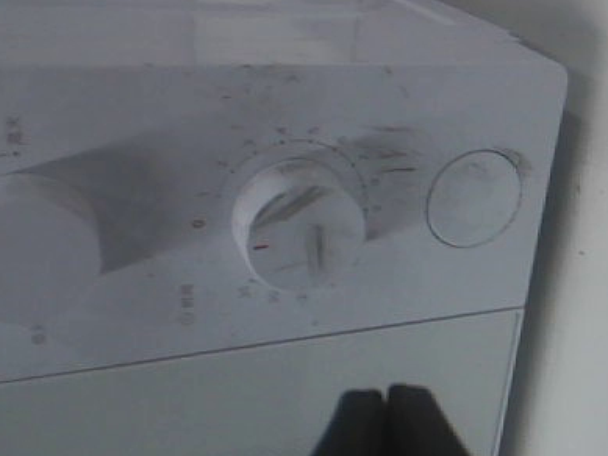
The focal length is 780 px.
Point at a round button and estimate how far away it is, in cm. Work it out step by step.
Location: (472, 202)
Endpoints: (428, 214), (519, 183)
Apparent span = √((519 - 428)² + (214 - 183)²) = 96 px
Real span ≈ 3.4 cm
Depth = focal length · real span / apparent span = 780 · 3.4 / 96 = 27.6 cm
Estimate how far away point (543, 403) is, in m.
0.317
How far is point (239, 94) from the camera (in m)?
0.217
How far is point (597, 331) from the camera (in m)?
0.280
